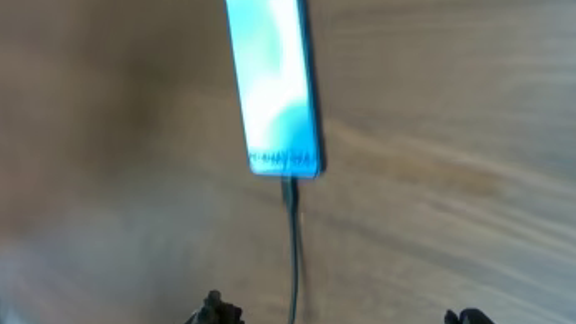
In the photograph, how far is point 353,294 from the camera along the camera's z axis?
0.409 m

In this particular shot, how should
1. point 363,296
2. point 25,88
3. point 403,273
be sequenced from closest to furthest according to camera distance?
point 403,273
point 363,296
point 25,88

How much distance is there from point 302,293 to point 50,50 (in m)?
0.403

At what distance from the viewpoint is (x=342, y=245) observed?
0.405 m

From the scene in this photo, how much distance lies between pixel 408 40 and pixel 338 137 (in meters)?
0.089

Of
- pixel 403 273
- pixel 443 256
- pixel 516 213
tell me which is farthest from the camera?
pixel 403 273

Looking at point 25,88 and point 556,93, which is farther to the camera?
point 25,88

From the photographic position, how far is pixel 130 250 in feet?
2.024

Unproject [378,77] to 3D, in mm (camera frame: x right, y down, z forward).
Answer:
(60, -56, 347)

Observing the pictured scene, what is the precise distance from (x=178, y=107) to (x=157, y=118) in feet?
0.126

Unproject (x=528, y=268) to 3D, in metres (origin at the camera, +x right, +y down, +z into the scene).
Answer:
(0.143, 0.064, 0.309)

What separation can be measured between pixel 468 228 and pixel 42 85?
1.756 feet

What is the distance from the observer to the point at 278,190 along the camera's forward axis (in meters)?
0.437

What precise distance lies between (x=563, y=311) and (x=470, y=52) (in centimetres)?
16.1

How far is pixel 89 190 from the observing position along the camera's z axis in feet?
2.120

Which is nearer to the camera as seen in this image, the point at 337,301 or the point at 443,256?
the point at 443,256

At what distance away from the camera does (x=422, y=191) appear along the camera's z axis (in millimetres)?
347

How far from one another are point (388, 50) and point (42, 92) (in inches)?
18.91

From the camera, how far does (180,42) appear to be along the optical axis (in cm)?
47.5

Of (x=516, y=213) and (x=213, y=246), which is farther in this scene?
(x=213, y=246)

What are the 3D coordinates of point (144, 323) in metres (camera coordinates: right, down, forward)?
(-0.158, 0.180, 0.636)

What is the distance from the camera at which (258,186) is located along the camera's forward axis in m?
0.451

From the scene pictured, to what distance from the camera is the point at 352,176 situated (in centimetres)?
38.3
